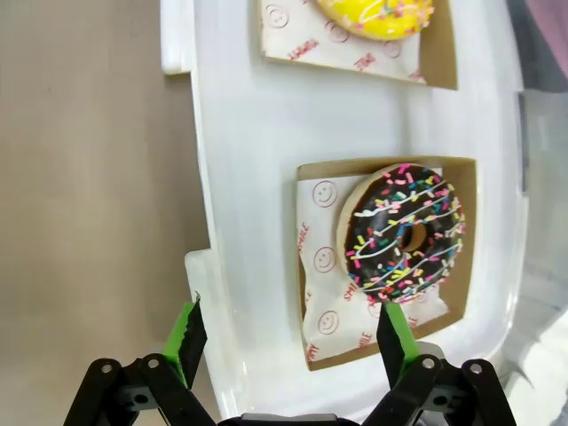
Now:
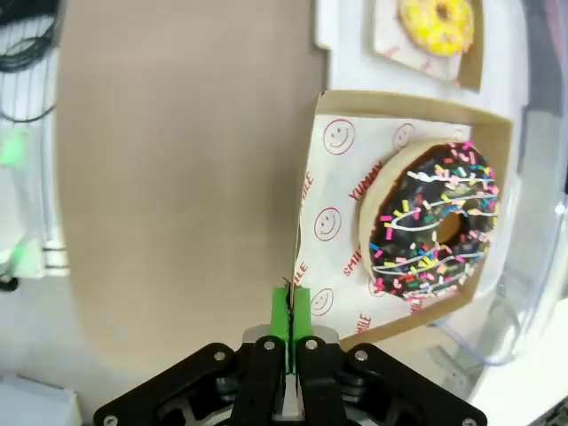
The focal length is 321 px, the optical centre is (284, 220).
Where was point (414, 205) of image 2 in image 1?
moved
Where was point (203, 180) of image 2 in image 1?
[59, 311]
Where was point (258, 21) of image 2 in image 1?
[78, 60]
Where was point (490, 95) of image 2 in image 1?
[472, 87]
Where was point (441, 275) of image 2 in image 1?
moved
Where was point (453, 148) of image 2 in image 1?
moved
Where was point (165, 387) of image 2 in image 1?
on the gripper
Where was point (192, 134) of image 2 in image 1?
[27, 253]
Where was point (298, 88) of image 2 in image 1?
[152, 149]
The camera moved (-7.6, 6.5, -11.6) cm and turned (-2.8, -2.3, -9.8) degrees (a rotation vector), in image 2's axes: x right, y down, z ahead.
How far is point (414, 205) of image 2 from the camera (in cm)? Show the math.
In image 1: it moved, so can't triangulate
Depth ≈ 14.7 cm
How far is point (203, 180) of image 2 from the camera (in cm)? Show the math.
In image 1: (59, 311)
Lens distortion: too large to triangulate
Depth ≈ 29.8 cm
